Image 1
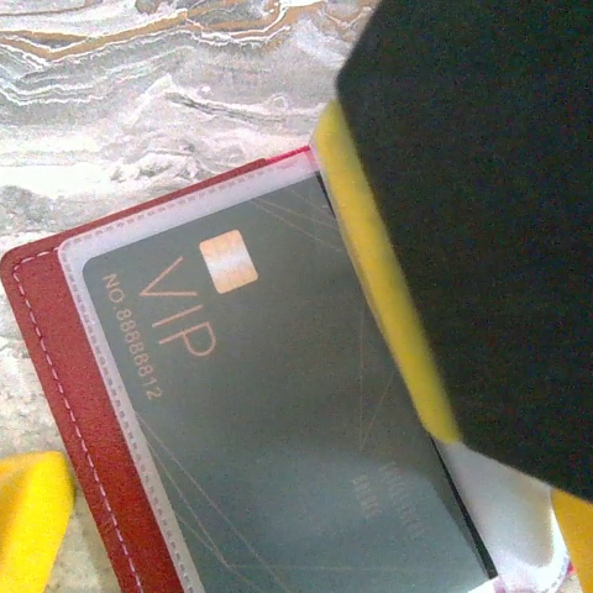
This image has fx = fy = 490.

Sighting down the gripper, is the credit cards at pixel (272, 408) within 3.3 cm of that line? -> yep
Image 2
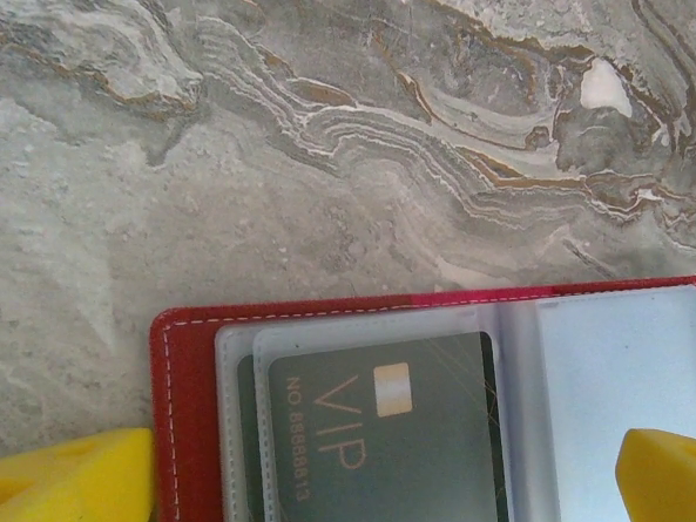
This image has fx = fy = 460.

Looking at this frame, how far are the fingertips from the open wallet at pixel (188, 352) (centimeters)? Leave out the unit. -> 4.6
